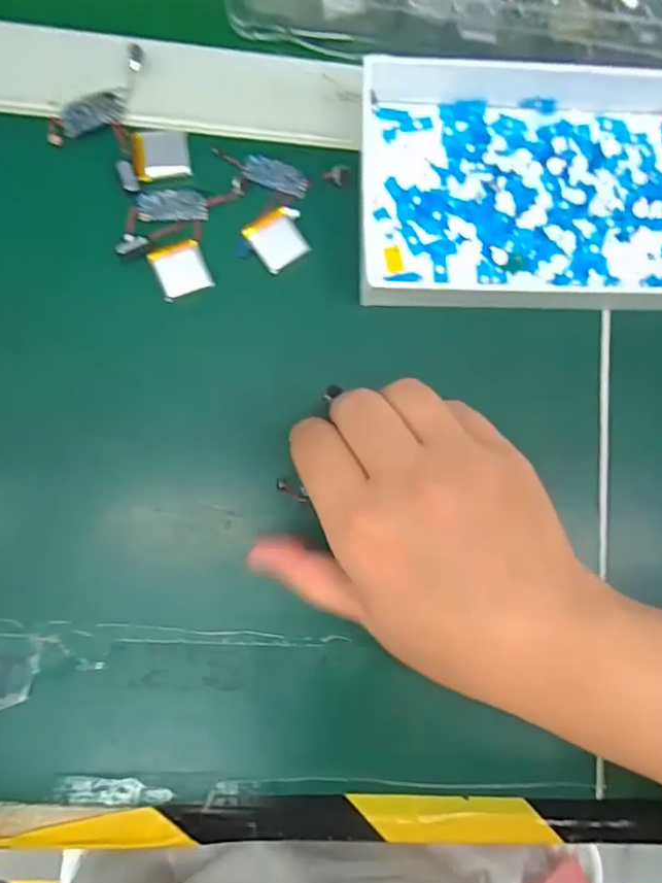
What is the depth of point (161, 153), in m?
0.254
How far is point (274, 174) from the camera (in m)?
0.260
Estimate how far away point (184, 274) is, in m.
0.249
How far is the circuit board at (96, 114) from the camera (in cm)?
25.5
